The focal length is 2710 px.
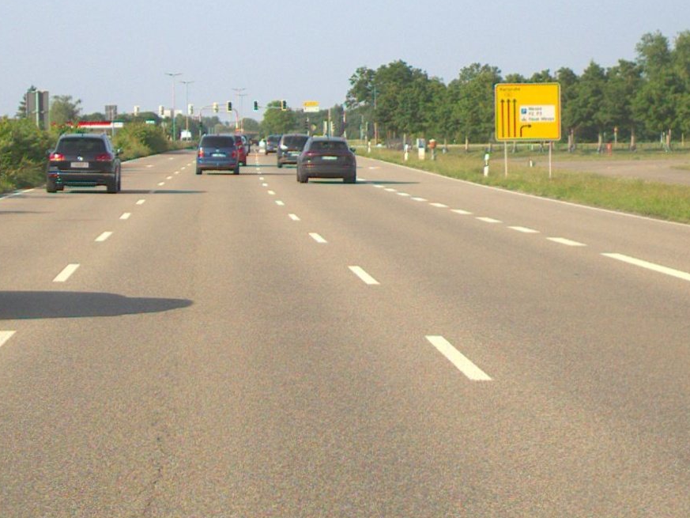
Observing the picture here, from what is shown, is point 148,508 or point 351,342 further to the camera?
point 351,342

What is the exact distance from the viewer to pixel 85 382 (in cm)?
1720

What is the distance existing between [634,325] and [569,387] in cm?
597

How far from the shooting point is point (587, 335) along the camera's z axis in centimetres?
2192

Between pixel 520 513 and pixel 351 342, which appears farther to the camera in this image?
pixel 351 342

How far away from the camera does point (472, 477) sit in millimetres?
12565

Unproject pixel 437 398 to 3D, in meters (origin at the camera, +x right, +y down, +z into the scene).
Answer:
(0.56, 0.84, 16.40)

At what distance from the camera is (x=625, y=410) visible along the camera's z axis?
16.0 meters

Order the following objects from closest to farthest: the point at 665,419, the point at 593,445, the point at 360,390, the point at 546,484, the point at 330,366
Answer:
the point at 546,484
the point at 593,445
the point at 665,419
the point at 360,390
the point at 330,366

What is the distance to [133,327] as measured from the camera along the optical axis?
22.3m

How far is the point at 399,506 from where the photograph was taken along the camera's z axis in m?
11.6

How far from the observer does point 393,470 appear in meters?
12.7

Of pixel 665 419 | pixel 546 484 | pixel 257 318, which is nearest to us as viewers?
pixel 546 484

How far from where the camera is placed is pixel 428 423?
14.8 meters

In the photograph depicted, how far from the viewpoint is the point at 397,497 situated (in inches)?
468

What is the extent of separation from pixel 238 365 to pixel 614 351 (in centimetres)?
325

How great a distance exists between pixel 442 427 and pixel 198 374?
135 inches

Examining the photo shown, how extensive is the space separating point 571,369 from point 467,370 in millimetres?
770

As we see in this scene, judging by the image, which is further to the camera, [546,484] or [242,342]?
[242,342]

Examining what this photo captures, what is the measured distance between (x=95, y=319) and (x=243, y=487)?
11.3 meters

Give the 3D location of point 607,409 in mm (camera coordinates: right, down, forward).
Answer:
(1537, 876, 15962)

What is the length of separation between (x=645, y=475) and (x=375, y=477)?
1253 mm

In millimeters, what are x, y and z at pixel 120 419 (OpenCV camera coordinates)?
(-1249, 885, 15056)
